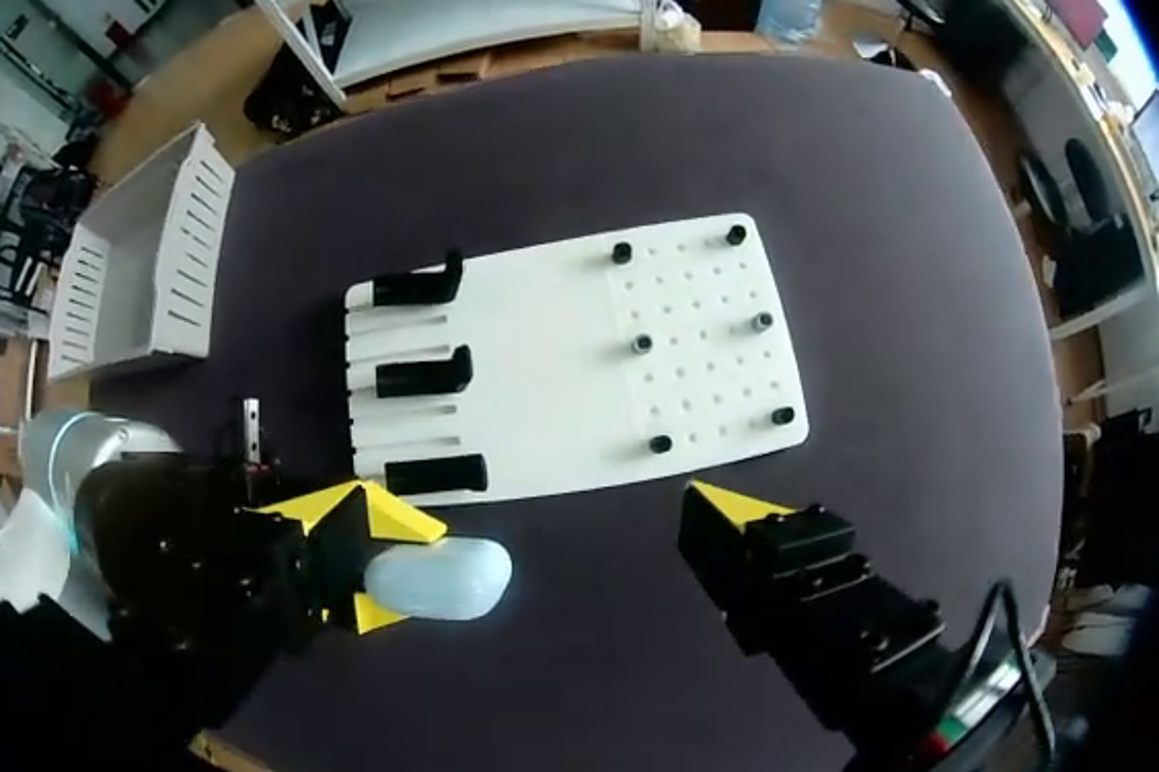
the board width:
0.159 m
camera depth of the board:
0.271 m
